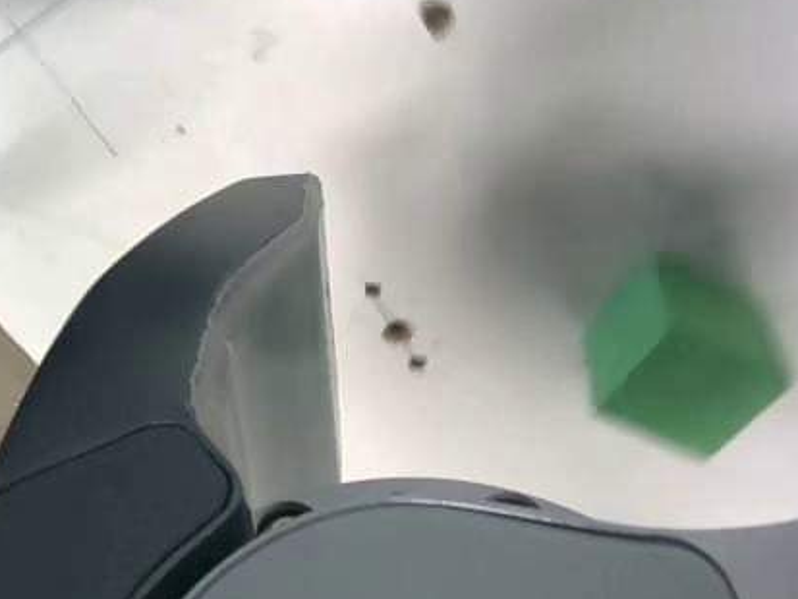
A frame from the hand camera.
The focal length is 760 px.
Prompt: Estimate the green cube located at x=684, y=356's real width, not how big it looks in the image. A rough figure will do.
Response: Roughly 2 in.

